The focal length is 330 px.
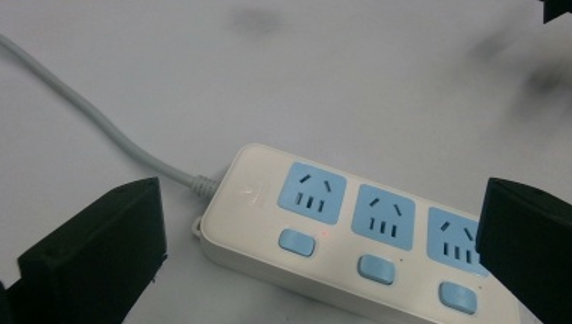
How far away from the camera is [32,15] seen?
29.7cm

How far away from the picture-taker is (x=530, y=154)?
27.5 cm

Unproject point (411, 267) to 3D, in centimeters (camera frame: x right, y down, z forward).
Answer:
(6.5, 5.4, 16.6)

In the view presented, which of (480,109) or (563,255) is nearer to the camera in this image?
(563,255)

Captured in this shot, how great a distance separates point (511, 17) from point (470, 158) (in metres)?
0.292

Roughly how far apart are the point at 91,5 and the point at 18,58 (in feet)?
0.303

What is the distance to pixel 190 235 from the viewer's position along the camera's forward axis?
19.3 cm

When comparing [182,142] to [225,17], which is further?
[225,17]

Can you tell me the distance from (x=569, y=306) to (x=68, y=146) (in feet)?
0.845

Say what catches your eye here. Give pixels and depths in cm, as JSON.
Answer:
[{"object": "strip", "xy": [348, 241], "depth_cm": 17.1}]

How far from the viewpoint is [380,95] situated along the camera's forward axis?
0.967ft

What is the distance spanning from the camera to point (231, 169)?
0.191 m

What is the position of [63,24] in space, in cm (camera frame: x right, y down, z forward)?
(-19.9, -12.3, 29.5)

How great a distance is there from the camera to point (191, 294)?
0.569ft

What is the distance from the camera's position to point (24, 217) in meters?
0.186

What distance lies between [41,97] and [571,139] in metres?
0.446

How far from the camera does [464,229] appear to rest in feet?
0.604

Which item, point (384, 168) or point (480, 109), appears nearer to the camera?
point (384, 168)
